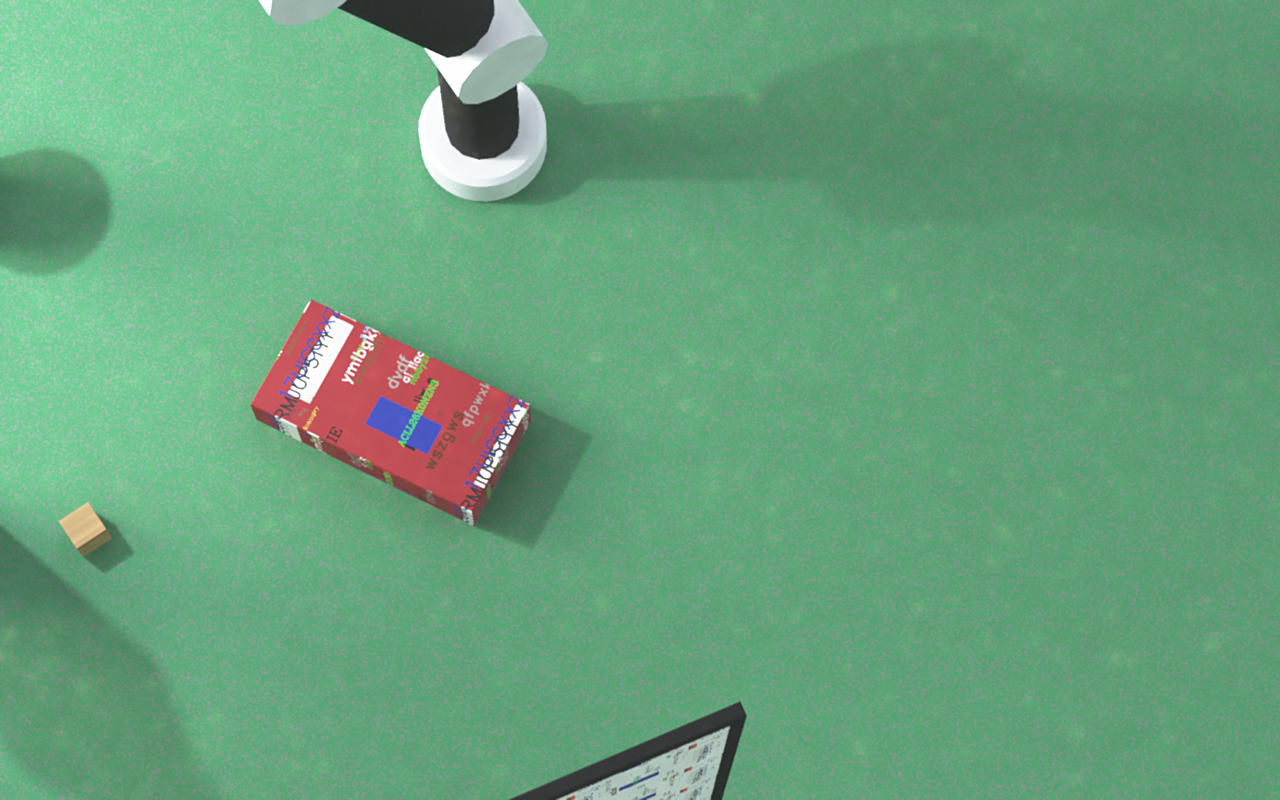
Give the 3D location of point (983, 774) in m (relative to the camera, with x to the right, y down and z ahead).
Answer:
(0.229, 0.249, 1.721)

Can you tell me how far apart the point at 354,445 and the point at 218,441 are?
10.4 centimetres

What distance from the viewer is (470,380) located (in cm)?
176.2

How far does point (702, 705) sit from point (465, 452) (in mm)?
233

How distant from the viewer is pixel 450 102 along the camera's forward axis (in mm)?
1741

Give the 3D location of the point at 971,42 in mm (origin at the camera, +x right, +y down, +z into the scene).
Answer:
(242, -261, 1887)

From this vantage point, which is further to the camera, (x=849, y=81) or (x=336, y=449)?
(x=849, y=81)

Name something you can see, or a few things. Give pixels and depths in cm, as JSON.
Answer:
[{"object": "cube", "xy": [85, 529], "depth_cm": 173.8}]

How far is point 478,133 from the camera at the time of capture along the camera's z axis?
1771 mm

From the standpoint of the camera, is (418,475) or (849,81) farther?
(849,81)

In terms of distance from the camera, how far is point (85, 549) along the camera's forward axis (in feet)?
5.73

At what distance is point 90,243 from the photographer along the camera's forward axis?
5.993 feet

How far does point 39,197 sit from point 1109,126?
0.77m

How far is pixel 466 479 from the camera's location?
1.74 m

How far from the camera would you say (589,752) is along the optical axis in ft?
5.65

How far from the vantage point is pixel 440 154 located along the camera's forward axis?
1.81 metres

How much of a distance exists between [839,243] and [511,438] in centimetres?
28.0
